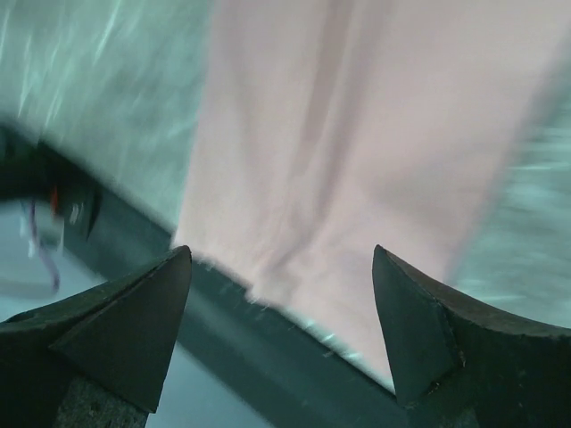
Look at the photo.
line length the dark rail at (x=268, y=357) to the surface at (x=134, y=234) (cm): 19
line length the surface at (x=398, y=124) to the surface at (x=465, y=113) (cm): 4
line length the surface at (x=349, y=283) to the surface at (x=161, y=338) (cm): 17
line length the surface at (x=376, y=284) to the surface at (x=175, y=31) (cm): 26
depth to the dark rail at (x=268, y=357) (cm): 32
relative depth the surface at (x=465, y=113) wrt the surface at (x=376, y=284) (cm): 6
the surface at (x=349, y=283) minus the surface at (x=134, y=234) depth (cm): -10
